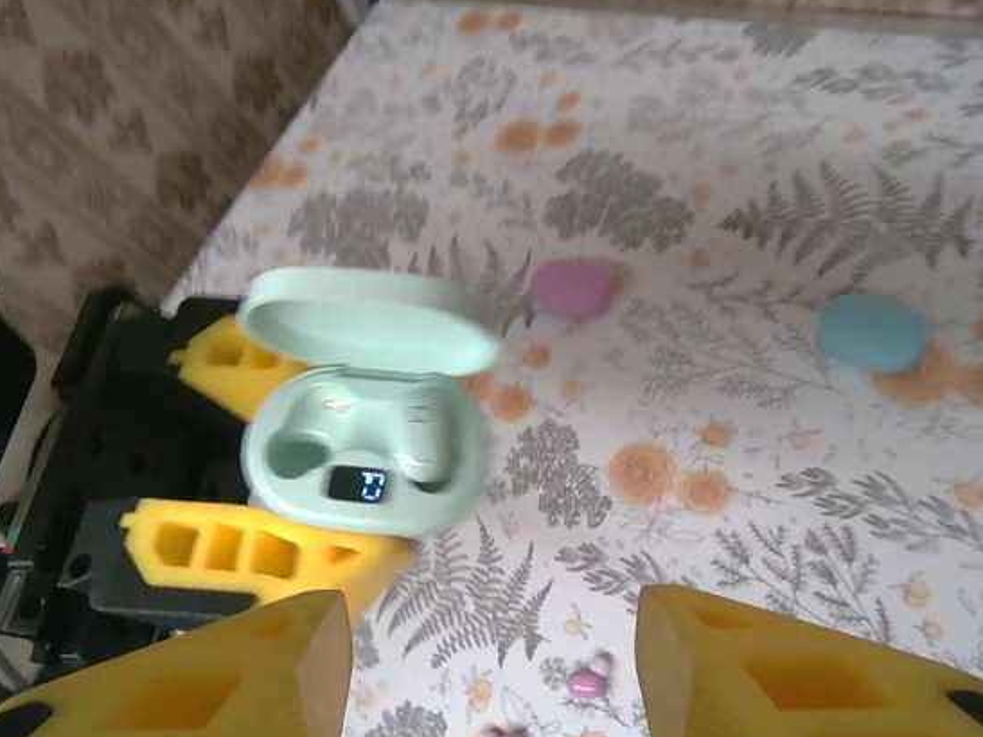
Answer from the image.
In which direction, right or left, would the closed blue case at 874,329 travel across the frame if it were brought toward the middle?
(A) right
(B) left
Answer: (B)
If a pan meant to centre the closed blue case at 874,329 went the right way but far too far, which edge of the view would the closed blue case at 874,329 drift toward, right or left?
(A) left
(B) right
Answer: (A)
